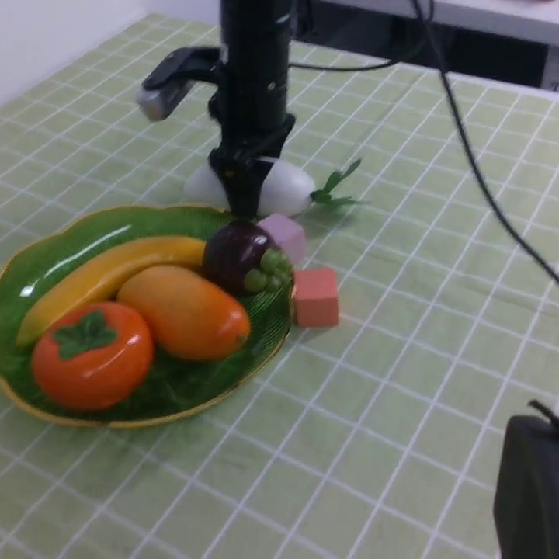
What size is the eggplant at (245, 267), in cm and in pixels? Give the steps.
Physical size ≈ 6.2 cm
Endpoints: (216, 232), (267, 292)
Size in the image = √((267 − 216)² + (292 − 232)²) = 79 px
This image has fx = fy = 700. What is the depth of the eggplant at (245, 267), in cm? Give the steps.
Depth = focal length × physical size / size in the image = 700 × 6.2 / 79 = 54.9 cm
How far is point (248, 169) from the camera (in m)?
0.592
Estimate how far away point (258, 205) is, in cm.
63.9
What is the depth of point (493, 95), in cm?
82.8
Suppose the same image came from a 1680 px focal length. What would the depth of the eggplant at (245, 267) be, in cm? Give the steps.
Depth = focal length × physical size / size in the image = 1680 × 6.2 / 79 = 131.8 cm
